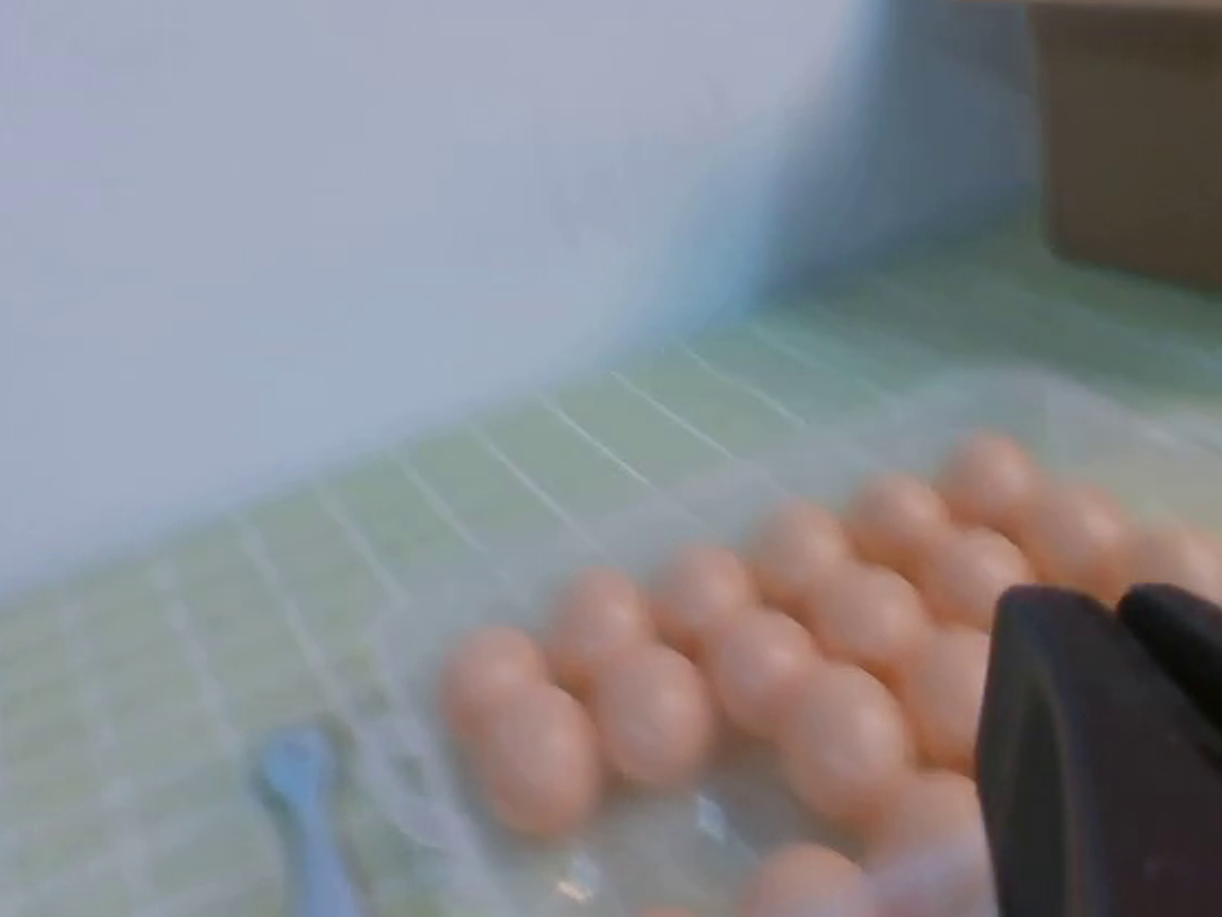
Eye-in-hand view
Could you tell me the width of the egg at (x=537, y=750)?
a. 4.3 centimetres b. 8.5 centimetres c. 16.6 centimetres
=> a.
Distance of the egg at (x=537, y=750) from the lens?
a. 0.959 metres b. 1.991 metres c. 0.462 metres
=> c.
